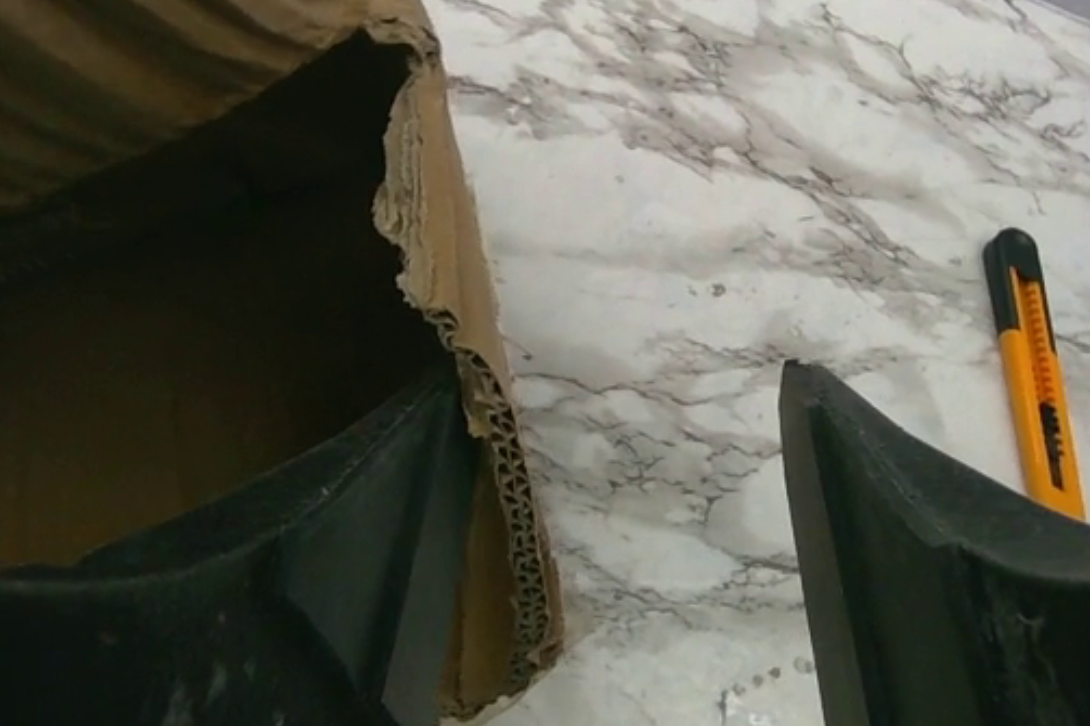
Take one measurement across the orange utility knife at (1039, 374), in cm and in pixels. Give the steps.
Actual size ≈ 2.6 cm
Edges: (1006, 381), (1059, 371)
Size in the image = √((1059 - 1006)² + (381 - 371)²) = 54 px
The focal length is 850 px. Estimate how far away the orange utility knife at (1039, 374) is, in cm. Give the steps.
Distance from the camera = focal length × actual size / size in the image = 850 × 2.6 / 54 = 40.9 cm
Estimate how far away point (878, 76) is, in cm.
49.1
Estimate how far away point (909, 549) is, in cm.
8.5
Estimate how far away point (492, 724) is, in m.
0.310
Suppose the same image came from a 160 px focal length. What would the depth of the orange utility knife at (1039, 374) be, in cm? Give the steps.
Distance from the camera = focal length × actual size / size in the image = 160 × 2.6 / 54 = 7.7 cm
